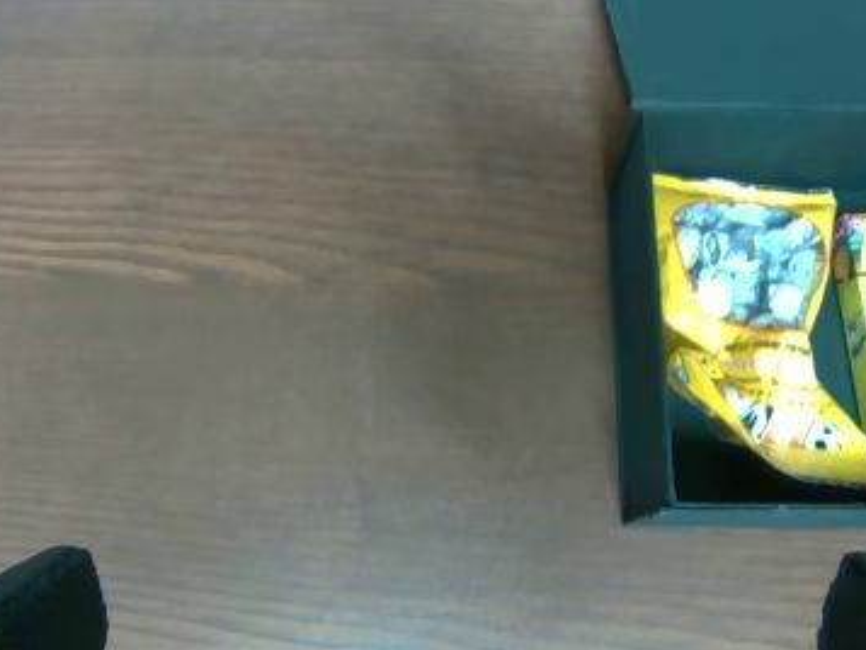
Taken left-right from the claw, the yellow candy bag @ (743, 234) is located 5.5 inches to the right.
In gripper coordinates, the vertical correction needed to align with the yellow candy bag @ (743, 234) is 2.4 inches down.
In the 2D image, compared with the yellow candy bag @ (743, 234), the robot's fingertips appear lower.
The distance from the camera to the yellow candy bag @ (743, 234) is 15.1 inches.
